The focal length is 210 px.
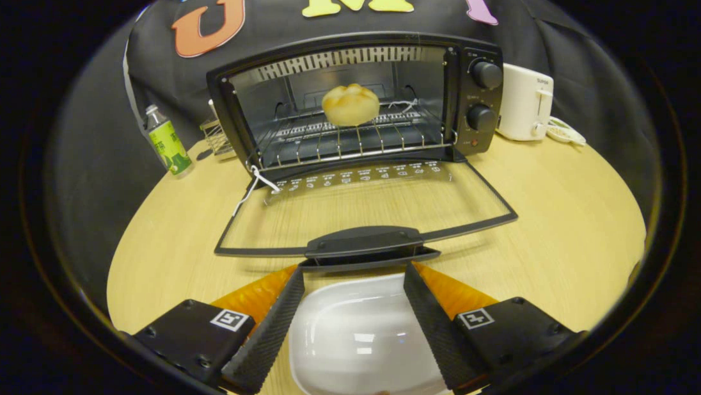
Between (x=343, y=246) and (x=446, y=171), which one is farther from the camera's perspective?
(x=446, y=171)

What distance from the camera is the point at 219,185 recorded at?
304mm

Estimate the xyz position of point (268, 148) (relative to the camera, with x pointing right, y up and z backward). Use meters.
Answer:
(-0.110, 0.075, -0.257)

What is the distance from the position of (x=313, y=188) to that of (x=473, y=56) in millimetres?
259

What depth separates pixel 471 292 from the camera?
0.09m

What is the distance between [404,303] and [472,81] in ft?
0.80

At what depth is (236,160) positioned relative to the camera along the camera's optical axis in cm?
36.5

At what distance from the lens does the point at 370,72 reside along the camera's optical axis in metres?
0.32

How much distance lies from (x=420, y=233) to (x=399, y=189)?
11.3cm

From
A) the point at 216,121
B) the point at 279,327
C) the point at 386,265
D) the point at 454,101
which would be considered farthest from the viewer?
the point at 216,121

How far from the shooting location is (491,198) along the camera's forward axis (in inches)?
7.90

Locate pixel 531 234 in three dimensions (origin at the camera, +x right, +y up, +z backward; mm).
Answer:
(185, -45, -151)

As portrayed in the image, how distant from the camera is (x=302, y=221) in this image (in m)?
0.22

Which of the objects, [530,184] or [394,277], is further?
[530,184]

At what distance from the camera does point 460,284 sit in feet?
0.33

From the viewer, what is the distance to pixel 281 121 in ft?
1.04

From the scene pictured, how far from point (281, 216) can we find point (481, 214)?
216 mm

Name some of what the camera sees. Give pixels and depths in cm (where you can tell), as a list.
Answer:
- round golden bun [350,105]: 20.3 cm
- empty white dish [355,339]: 11.3 cm
- orange mat [455,290]: 9.5 cm
- white toaster [525,104]
- black toaster oven [480,93]: 16.5 cm
- green-labelled bottle [167,142]
